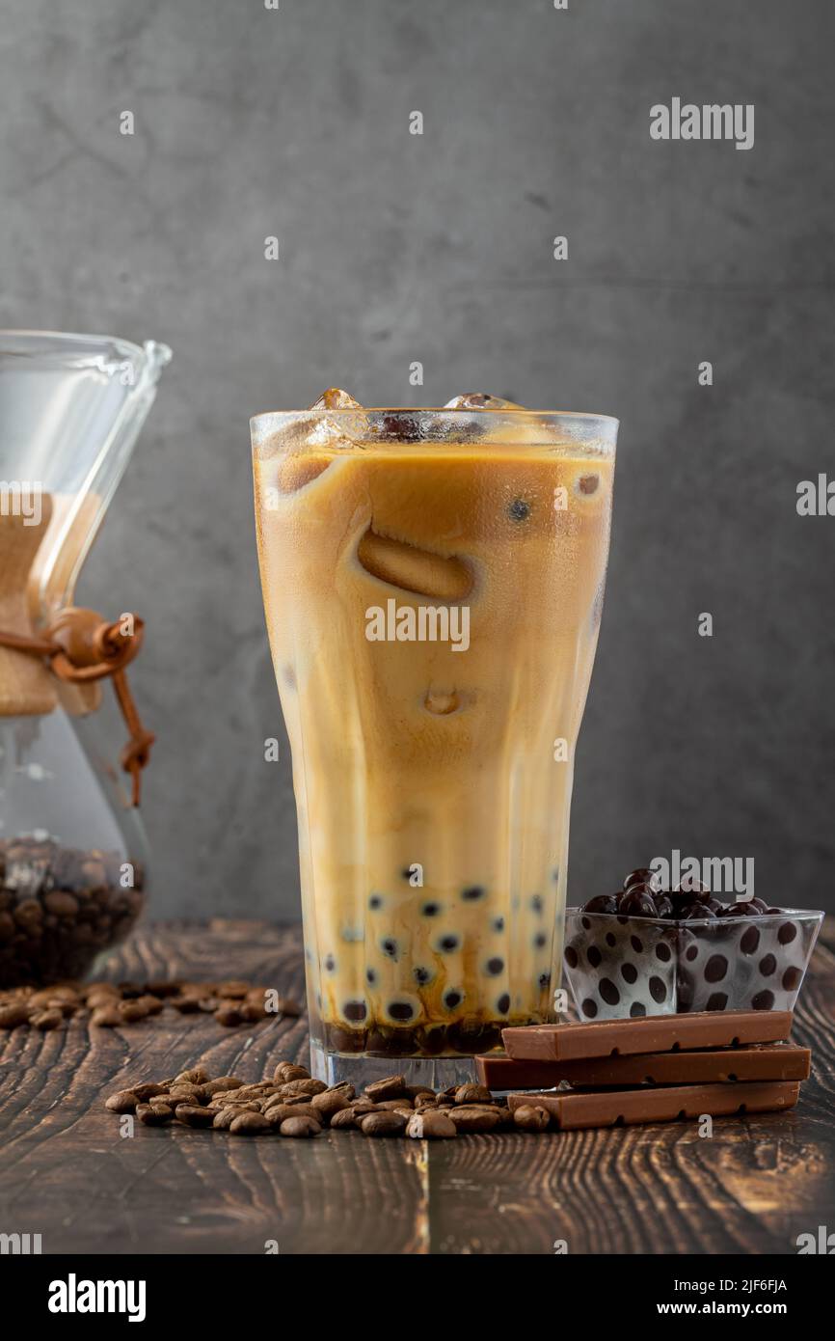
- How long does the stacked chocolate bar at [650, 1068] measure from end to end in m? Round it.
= 0.07
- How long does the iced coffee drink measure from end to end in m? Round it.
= 0.16
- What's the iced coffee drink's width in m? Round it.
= 0.07
